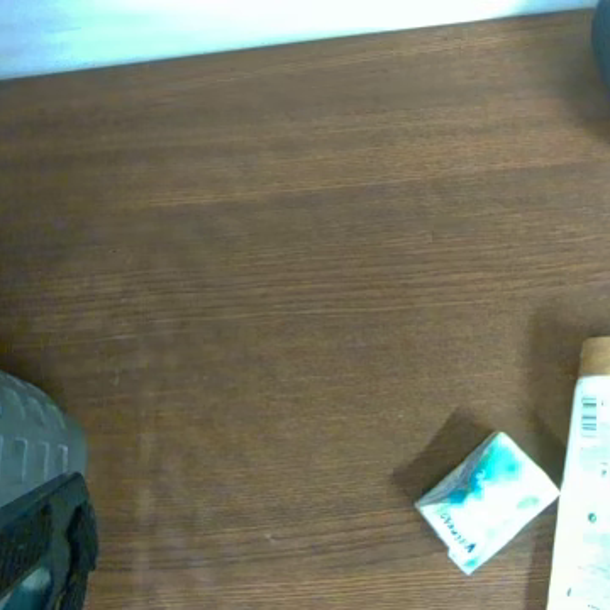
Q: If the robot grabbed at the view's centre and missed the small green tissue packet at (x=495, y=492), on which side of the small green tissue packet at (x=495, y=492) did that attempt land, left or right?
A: Left
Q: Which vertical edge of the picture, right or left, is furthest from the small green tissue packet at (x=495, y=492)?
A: Left
